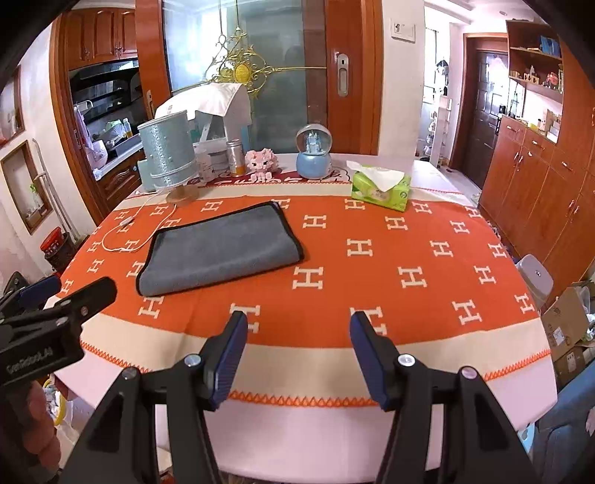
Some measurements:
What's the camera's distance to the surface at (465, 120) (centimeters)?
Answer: 204.9 centimeters
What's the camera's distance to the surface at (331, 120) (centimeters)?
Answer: 71.4 centimeters
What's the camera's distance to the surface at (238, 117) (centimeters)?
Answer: 65.0 centimeters
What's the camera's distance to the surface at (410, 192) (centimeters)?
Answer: 54.6 centimeters
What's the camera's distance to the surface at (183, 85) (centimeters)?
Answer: 61.9 centimeters
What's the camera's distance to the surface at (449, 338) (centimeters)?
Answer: 25.8 centimeters
